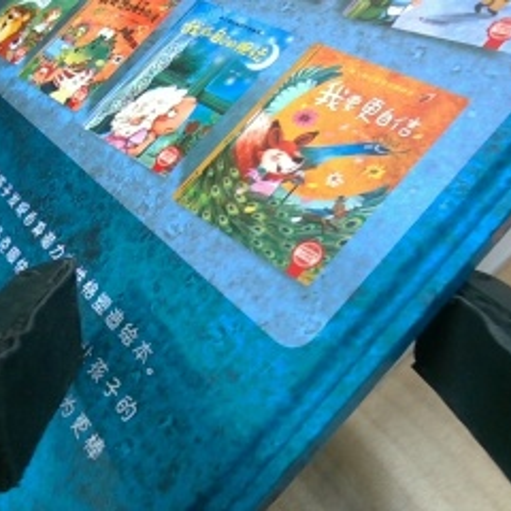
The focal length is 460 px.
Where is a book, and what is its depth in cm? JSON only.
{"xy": [290, 186], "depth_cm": 8.9}
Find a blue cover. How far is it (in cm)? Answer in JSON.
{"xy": [239, 356], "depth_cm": 8.0}
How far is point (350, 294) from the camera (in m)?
0.076
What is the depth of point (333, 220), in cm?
8.3
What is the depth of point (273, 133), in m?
0.096
